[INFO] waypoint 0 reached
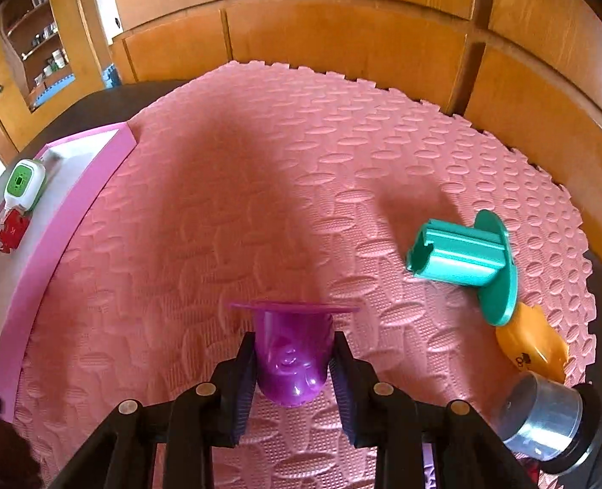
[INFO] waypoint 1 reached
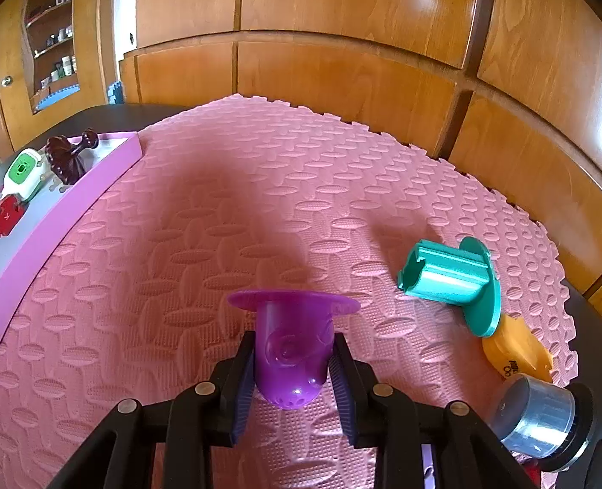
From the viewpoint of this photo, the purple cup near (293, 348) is 3.7 inches away.
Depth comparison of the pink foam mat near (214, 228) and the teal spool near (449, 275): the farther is the pink foam mat.
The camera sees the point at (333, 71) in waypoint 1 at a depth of 13.1 inches.
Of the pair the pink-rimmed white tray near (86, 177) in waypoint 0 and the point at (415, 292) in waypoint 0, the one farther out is the pink-rimmed white tray near (86, 177) in waypoint 0.
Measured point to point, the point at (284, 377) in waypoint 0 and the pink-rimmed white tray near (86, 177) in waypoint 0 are 8.6 inches apart.
